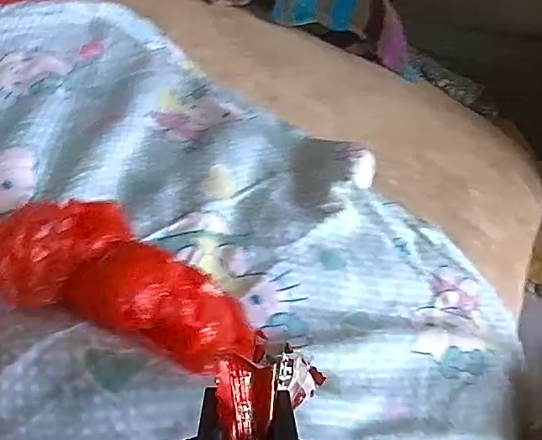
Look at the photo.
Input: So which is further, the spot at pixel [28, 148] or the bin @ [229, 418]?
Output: I'd need a view that shows the bin, and this one doesn't.
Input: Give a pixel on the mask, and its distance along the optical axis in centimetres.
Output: No mask in view, so I can't say.
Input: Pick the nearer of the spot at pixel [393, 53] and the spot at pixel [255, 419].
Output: the spot at pixel [255, 419]
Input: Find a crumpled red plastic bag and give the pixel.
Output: [118, 290]
